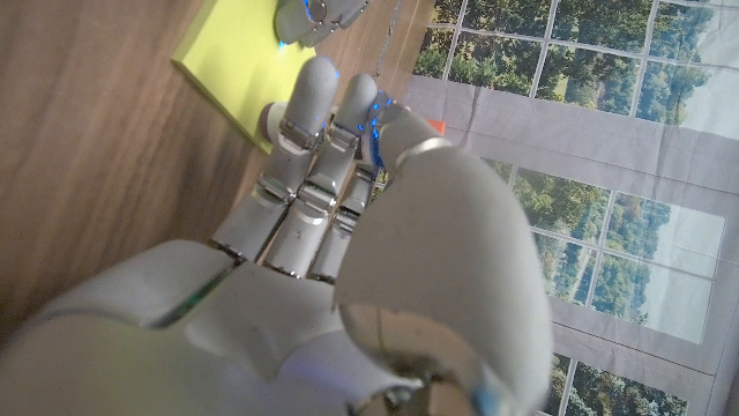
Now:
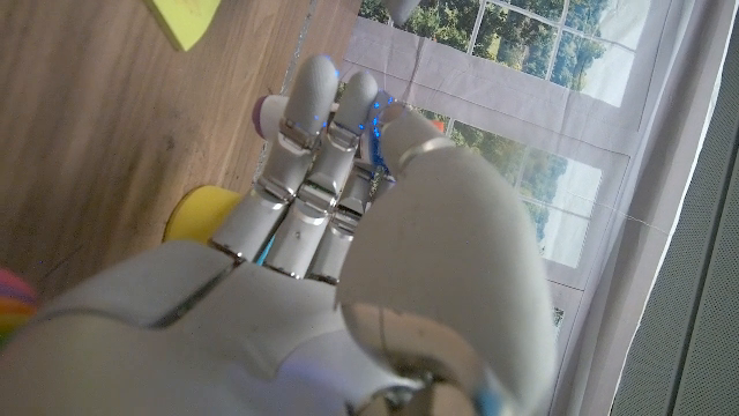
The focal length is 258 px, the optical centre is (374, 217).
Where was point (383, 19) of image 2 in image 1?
[438, 74]
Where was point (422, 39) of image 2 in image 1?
[478, 89]
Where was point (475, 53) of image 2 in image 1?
[538, 96]
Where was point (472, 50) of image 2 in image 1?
[535, 93]
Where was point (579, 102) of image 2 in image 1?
[678, 137]
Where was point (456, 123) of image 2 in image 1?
[520, 169]
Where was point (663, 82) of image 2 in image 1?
out of view
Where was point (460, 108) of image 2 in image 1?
[524, 153]
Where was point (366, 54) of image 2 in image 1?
[420, 109]
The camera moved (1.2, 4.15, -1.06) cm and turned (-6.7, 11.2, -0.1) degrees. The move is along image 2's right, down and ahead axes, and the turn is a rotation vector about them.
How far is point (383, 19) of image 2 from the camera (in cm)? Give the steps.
In image 1: (438, 74)
Lens distortion: small, but non-square pixels can throw off triangulation
Estimated depth ≈ 59.5 cm
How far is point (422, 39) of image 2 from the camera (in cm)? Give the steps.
In image 1: (478, 89)
Lens distortion: small, but non-square pixels can throw off triangulation
Estimated depth ≈ 59.8 cm
